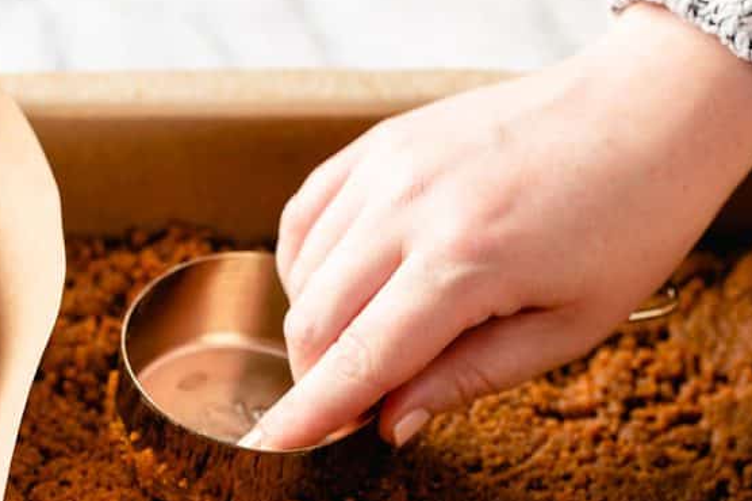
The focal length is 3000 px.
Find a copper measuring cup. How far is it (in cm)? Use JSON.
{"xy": [227, 391], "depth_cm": 77.2}
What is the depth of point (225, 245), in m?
0.80
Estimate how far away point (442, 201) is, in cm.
70.4
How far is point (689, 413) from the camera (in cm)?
77.3
